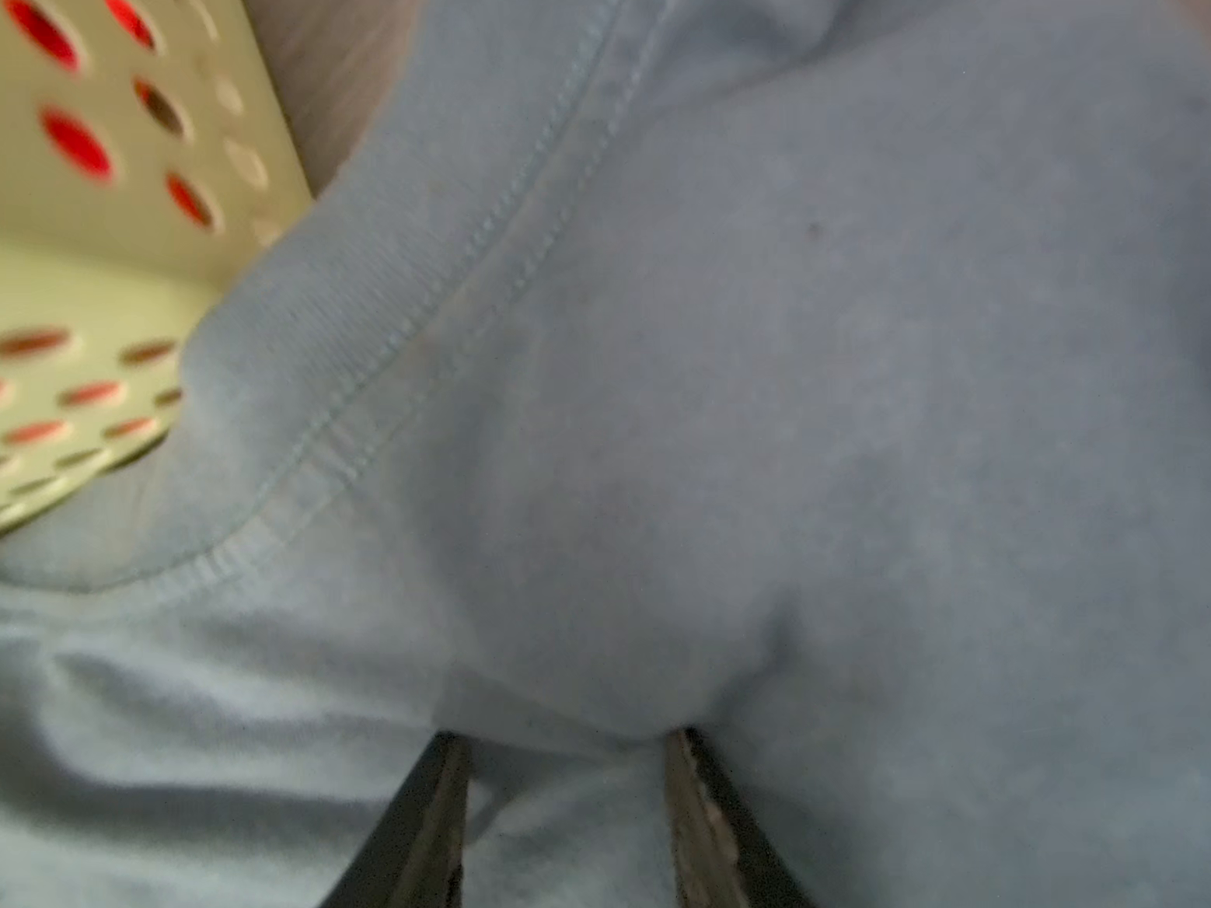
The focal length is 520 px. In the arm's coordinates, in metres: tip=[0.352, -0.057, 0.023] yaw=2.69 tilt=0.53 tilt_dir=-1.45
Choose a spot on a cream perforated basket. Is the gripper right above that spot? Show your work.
Cream perforated basket: pixel (19, 263)
Where the gripper would land: (570, 749)
Offset right in the image ≈ -0.047 m
Offset up in the image ≈ 0.070 m
Image right, in the arm's axes = (cos(yaw), sin(yaw)) = (cos(2.69), sin(2.69)) = (-0.900, 0.436)
Image up, in the arm's axes = (-sin(yaw), cos(yaw)) = (-0.436, -0.900)
Move = offset right * image right + offset up * image up = -0.047 * (-0.900, 0.436) + 0.070 * (-0.436, -0.900) = (0.012, -0.083) m
New position = tip + move = (0.352, -0.057) + (0.012, -0.083) = (0.364, -0.140) m
Length of the move = sqrt(0.012^2 + (-0.083)^2) = 0.084 m
Lined up (within 0.02 m)? 0.084 >= 0.02, so no
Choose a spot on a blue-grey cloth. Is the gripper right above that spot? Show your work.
Blue-grey cloth: pixel (907, 385)
Where the gripper would land: (570, 749)
Offset right in the image ≈ 0.053 m
Offset up in the image ≈ 0.059 m
Image right, in the arm's axes = (cos(yaw), sin(yaw)) = (cos(2.69), sin(2.69)) = (-0.900, 0.436)
Image up, in the arm's axes = (-sin(yaw), cos(yaw)) = (-0.436, -0.900)
Move = offset right * image right + offset up * image up = 0.053 * (-0.900, 0.436) + 0.059 * (-0.436, -0.900) = (-0.073, -0.030) m
New position = tip + move = (0.352, -0.057) + (-0.073, -0.030) = (0.279, -0.087) m
Length of the move = sqrt((-0.073)^2 + (-0.030)^2) = 0.079 m
Lined up (within 0.02 m)? 0.079 >= 0.02, so no
